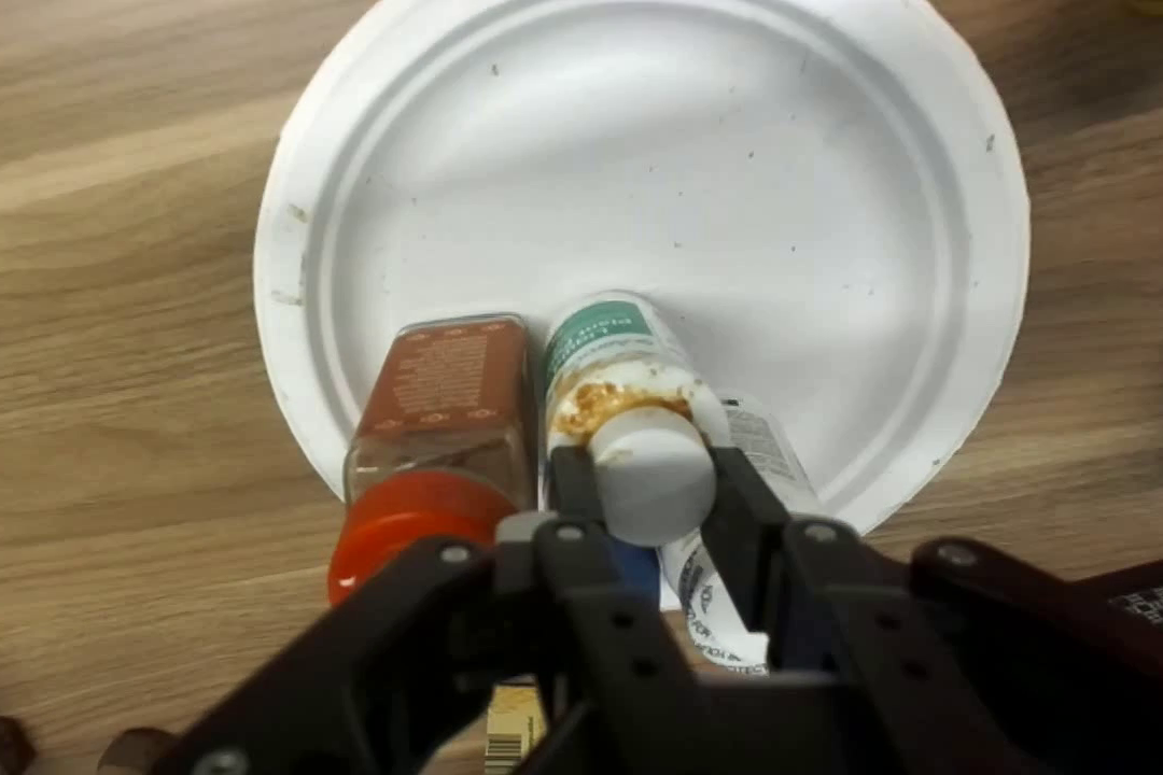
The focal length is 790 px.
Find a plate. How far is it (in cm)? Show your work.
Pixel: (656, 193)
Opposite edges: (253, 266), (1028, 266)
Apparent size = 1028 - 253 = 775 px
Real size ~ 21.4 cm
Depth = focal length * real size / apparent size = 790 * 21.4 / 775 = 21.8 cm
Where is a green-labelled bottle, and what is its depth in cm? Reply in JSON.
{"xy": [629, 394], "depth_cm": 17.2}
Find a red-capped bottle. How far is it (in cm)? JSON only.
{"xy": [440, 448], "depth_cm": 17.9}
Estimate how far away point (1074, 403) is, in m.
0.257
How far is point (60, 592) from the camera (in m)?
0.312
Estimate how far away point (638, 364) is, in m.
0.175
